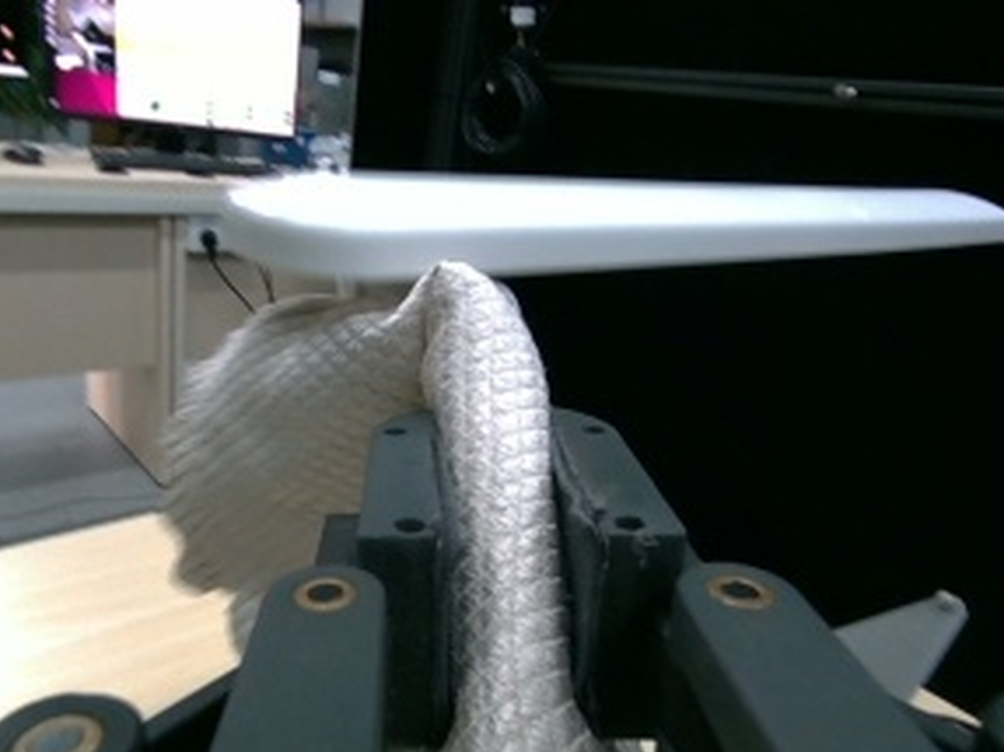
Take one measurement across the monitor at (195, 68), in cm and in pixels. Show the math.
Real size ≈ 58.4 cm
Opposite edges: (50, 68), (295, 68)
Size in the image = 295 - 50 = 245 px
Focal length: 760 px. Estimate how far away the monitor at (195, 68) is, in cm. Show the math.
Depth = focal length * real size / size in the image = 760 * 58.4 / 245 = 181.2 cm
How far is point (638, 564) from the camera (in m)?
0.077
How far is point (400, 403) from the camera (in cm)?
12.7
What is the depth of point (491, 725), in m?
0.078
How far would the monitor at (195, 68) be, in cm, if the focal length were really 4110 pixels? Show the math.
Depth = focal length * real size / size in the image = 4110 * 58.4 / 245 = 979.7 cm
